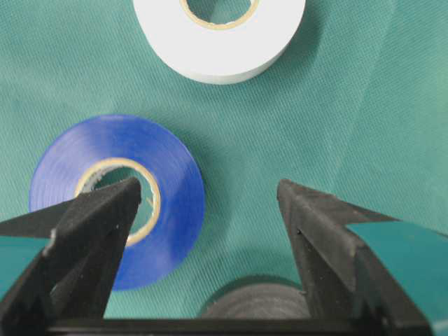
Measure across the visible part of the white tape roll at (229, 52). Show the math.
Physical size ≈ 6.0 cm
Opposite edges: (149, 42), (288, 42)
Size in the image = 288 - 149 = 139 px
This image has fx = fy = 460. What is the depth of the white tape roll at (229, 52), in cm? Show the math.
Depth = focal length * physical size / size in the image = 460 * 6.0 / 139 = 19.9 cm
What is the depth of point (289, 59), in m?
0.216
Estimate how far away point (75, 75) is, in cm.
21.3
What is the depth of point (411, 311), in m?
0.078
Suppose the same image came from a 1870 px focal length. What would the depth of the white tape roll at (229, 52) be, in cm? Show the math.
Depth = focal length * physical size / size in the image = 1870 * 6.0 / 139 = 80.7 cm
